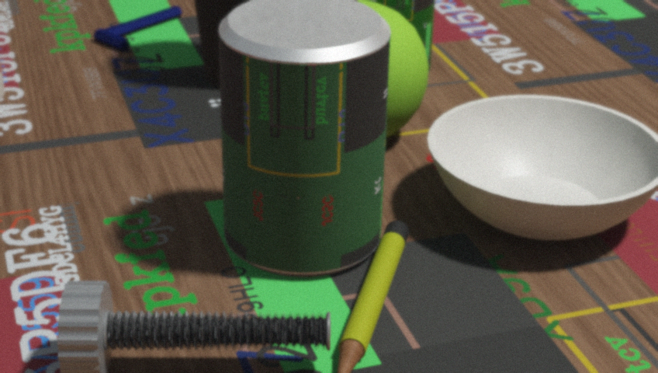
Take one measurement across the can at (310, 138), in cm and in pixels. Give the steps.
Real span ≈ 7.2 cm
Endpoints: (221, 138), (385, 138)
Span in pixels = 385 - 221 = 164 px
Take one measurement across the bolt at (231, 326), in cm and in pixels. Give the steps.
Real span ≈ 10.3 cm
Endpoints: (57, 326), (330, 326)
Span in pixels = 330 - 57 = 273 px
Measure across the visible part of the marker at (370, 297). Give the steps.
Real span ≈ 1.1 cm
Endpoints: (359, 293), (383, 302)
Span in pixels = sqrt((383 - 359)^2 + (302 - 293)^2) = 26 px
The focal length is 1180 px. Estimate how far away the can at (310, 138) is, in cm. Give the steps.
Depth = focal length * real span / span in pixels = 1180 * 7.2 / 164 = 51.8 cm
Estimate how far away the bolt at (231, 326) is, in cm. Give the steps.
Depth = focal length * real span / span in pixels = 1180 * 10.3 / 273 = 44.5 cm
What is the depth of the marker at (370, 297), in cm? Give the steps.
Depth = focal length * real span / span in pixels = 1180 * 1.1 / 26 = 49.9 cm
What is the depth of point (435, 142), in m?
0.573
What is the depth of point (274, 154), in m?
0.497
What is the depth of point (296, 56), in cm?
47.5
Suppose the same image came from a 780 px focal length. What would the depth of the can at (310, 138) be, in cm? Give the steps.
Depth = focal length * real span / span in pixels = 780 * 7.2 / 164 = 34.2 cm
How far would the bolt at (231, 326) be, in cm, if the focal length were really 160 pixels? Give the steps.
Depth = focal length * real span / span in pixels = 160 * 10.3 / 273 = 6.0 cm
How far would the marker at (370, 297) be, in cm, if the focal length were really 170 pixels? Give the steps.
Depth = focal length * real span / span in pixels = 170 * 1.1 / 26 = 7.2 cm
